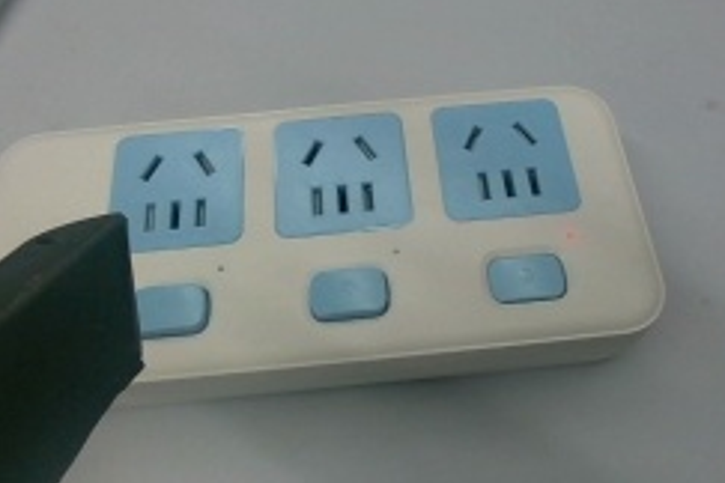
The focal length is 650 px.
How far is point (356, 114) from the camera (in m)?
0.174
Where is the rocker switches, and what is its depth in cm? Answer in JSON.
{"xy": [353, 293], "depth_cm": 14.9}
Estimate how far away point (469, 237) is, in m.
0.157
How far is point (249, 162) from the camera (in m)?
0.168
